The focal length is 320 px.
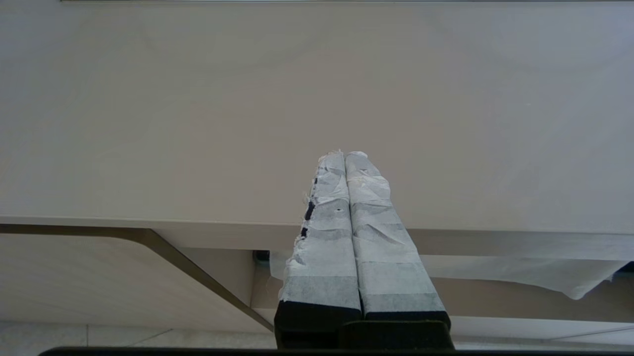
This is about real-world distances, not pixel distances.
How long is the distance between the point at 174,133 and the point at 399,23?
10.43 inches

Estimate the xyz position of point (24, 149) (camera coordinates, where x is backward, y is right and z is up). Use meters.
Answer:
(-0.267, -0.246, 0.028)

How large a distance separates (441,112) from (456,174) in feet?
0.21

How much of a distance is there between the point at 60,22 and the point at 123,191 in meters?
0.26

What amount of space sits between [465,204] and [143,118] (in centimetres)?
28.1

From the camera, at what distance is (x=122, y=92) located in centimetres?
30.4

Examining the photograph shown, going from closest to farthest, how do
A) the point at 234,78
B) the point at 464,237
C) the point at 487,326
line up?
the point at 464,237, the point at 234,78, the point at 487,326

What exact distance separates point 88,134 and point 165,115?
0.07 meters

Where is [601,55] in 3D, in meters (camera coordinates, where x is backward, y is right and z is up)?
(-0.322, 0.286, 0.128)

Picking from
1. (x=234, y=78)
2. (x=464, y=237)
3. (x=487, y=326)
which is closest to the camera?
(x=464, y=237)

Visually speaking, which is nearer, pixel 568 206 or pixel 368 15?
pixel 568 206

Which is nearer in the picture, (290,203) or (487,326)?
(290,203)

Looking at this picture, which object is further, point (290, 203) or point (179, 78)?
point (179, 78)

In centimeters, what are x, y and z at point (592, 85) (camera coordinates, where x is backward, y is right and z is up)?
(-30.1, 25.9, 9.2)

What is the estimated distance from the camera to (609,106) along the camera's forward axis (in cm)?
28.8

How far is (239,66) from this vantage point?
320 mm

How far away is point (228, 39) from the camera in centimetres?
34.3

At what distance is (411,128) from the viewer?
0.28 meters

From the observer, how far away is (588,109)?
0.29m

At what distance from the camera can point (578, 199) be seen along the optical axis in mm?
242

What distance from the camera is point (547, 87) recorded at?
301 millimetres

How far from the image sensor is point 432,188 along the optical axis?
248mm

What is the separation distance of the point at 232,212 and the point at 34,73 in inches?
10.38
